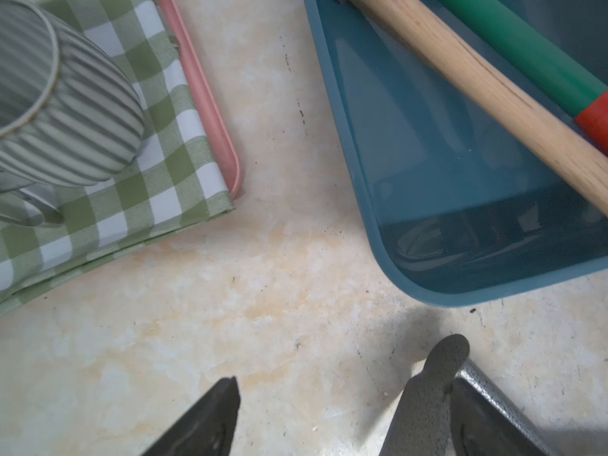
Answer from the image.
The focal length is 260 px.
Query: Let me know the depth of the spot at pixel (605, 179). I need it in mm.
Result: The camera is 130mm from the spot at pixel (605, 179).
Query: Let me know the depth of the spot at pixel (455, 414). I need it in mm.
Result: The camera is 78mm from the spot at pixel (455, 414).
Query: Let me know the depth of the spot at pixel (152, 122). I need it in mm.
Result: The camera is 235mm from the spot at pixel (152, 122).
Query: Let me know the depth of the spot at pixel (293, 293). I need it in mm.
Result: The camera is 216mm from the spot at pixel (293, 293).
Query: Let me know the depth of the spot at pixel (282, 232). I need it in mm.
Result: The camera is 223mm from the spot at pixel (282, 232).
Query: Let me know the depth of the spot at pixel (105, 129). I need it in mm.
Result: The camera is 189mm from the spot at pixel (105, 129).
